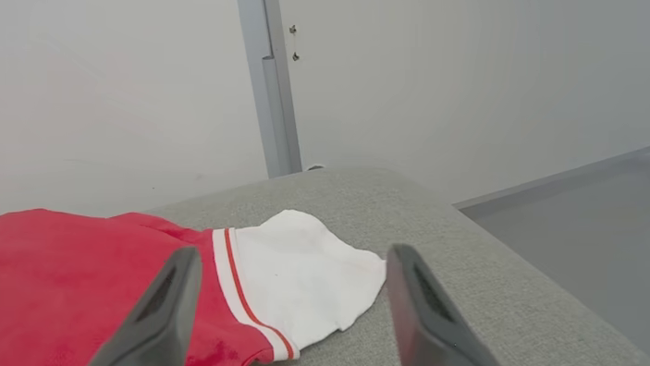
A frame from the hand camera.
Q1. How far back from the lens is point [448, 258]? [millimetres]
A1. Somewhere near 354 mm.

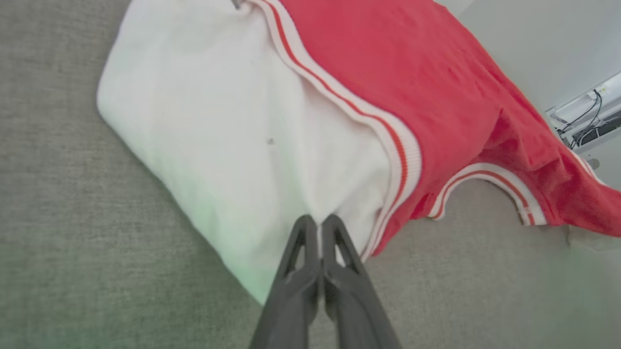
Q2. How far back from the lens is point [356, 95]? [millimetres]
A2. Somewhere near 140 mm.

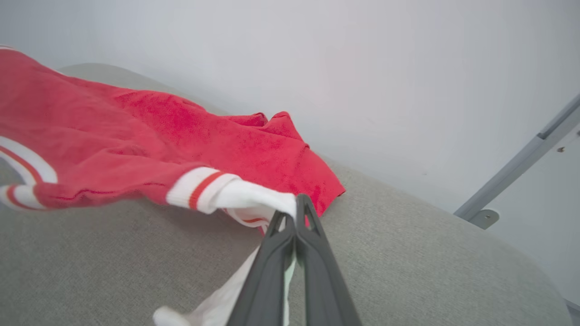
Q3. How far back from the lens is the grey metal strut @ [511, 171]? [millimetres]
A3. Somewhere near 420 mm.

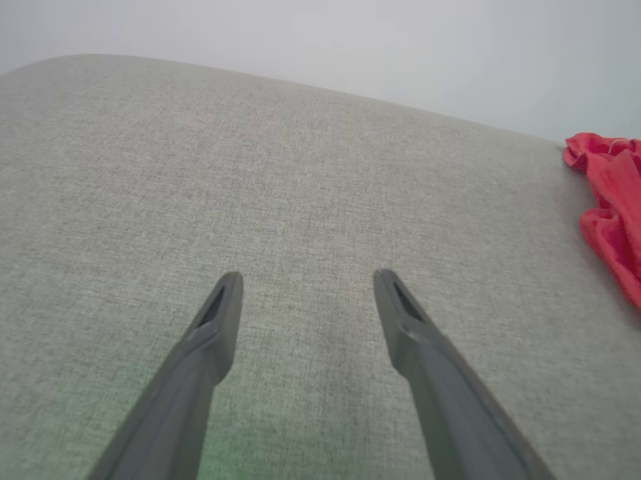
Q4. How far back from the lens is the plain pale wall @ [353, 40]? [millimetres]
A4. Somewhere near 441 mm.

